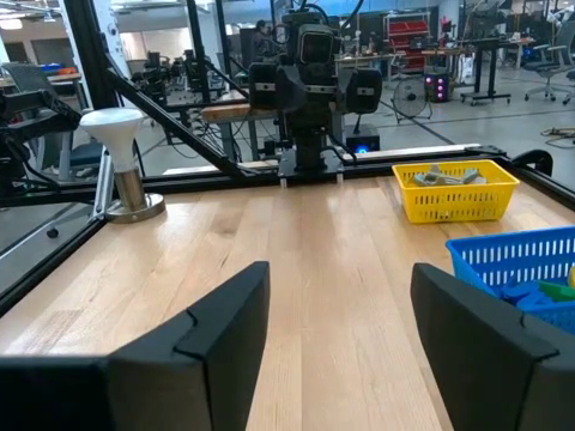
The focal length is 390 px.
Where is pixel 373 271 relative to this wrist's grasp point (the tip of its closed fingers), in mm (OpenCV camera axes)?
(85, 47, 346)

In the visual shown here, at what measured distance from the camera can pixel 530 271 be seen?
38.3cm

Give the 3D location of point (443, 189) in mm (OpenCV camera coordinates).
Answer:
(215, -35, 521)

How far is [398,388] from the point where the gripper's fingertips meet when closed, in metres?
0.23

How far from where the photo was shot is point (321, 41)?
54.6 centimetres

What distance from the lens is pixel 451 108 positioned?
4.18 metres

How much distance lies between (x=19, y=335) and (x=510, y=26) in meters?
4.58

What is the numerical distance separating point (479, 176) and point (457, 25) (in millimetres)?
3847

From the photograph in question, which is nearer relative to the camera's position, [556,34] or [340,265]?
[340,265]

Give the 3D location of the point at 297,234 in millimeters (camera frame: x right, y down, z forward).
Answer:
(16, 27, 564)

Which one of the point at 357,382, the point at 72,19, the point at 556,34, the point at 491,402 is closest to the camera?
the point at 491,402

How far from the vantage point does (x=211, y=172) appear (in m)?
0.79

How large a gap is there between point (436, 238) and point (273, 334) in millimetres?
266

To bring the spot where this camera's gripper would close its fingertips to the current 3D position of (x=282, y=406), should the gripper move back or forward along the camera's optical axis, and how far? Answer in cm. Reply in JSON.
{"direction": "forward", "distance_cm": 19.0}

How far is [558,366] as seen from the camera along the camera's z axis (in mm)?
52

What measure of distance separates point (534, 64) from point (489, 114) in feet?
2.75

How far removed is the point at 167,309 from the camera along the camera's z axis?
429 mm

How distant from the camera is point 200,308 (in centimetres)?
7.7

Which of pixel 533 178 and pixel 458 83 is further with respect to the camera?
pixel 458 83

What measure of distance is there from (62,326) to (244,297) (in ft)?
1.39

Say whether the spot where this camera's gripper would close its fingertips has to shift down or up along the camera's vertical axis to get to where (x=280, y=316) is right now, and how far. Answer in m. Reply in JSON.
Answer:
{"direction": "down", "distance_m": 0.084}

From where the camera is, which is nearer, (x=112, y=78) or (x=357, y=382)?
(x=357, y=382)

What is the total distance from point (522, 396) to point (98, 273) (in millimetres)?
541

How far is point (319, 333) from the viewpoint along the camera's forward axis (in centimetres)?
36.8

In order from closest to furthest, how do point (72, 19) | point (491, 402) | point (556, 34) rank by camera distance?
point (491, 402)
point (72, 19)
point (556, 34)

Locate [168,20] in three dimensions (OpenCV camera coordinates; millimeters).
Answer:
(-895, -1470, 2977)

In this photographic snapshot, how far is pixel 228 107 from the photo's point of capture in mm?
1456
